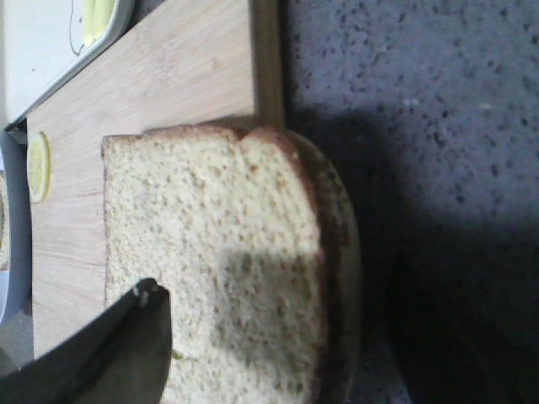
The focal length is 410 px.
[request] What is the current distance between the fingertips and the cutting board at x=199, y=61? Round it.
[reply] 11 cm
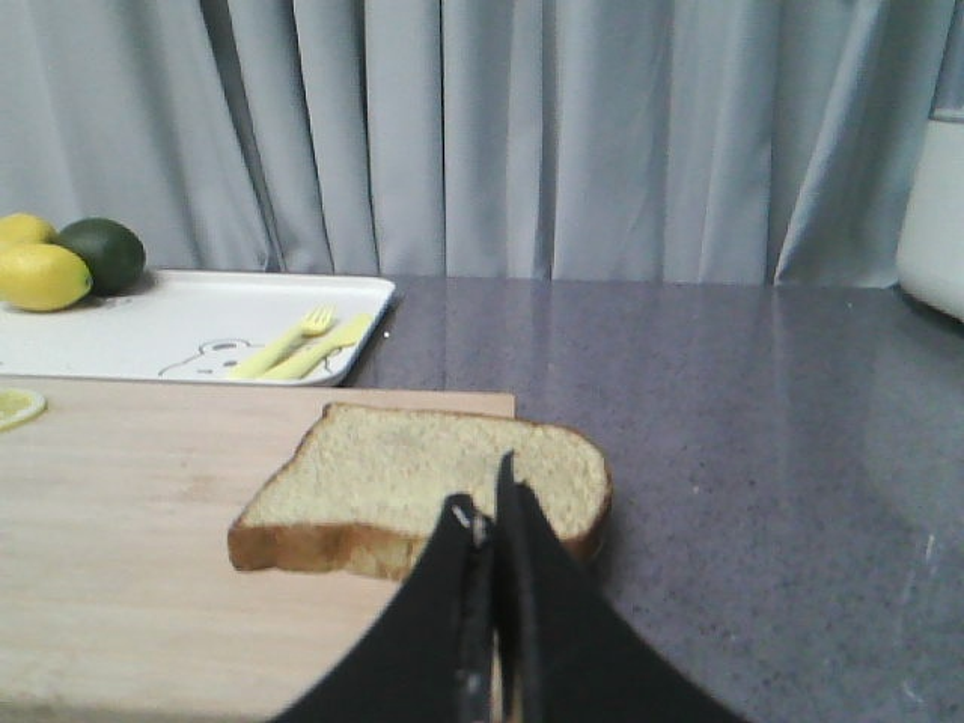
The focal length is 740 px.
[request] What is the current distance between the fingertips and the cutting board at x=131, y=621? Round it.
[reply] 20 cm
